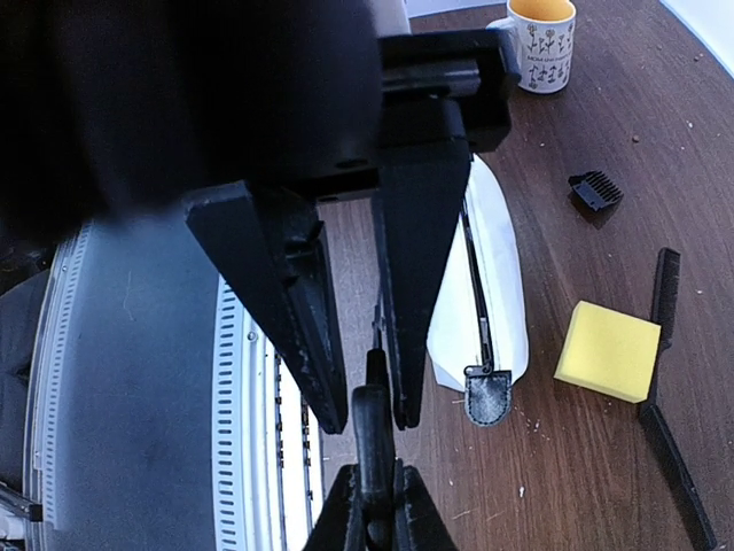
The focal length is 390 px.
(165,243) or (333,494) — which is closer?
(333,494)

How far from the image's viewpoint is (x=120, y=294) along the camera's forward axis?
50.0 centimetres

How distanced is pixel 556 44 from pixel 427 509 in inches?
19.49

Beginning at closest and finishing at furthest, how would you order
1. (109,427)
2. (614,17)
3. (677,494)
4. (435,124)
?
(435,124), (677,494), (109,427), (614,17)

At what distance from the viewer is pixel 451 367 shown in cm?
26.1

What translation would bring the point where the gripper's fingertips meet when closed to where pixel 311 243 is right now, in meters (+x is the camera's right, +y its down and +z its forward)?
(-0.019, -0.063, 0.019)

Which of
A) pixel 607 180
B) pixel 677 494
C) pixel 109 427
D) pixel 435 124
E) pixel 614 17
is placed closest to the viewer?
pixel 435 124

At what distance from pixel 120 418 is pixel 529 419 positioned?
1.595 feet

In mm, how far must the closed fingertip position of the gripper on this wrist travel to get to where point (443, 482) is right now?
263

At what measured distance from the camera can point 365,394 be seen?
0.078 m

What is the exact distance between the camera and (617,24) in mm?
491

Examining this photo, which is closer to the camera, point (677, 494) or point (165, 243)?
point (677, 494)

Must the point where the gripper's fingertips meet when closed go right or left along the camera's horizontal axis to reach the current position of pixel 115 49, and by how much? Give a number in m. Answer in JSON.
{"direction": "left", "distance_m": 0.034}

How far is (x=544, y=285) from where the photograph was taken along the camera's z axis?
0.361 meters

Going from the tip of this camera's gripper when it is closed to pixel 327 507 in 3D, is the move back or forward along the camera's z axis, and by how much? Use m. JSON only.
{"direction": "back", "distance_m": 0.022}

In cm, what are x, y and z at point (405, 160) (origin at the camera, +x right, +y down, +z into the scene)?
(0.7, -2.3, 7.7)

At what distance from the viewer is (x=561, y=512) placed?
271 millimetres

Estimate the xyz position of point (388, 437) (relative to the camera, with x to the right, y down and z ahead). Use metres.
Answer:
(0.003, 0.033, 0.074)

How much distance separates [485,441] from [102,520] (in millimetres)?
498

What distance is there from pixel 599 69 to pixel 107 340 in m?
0.829

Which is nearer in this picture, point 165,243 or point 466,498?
point 466,498

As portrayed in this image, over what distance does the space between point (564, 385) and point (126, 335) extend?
0.540m

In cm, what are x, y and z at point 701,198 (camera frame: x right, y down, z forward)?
(39.4, -9.0, 34.5)

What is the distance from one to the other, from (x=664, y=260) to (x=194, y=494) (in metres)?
0.568

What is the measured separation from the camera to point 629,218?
0.362 m

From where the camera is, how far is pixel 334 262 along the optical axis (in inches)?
16.95

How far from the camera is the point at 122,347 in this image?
46.0 centimetres
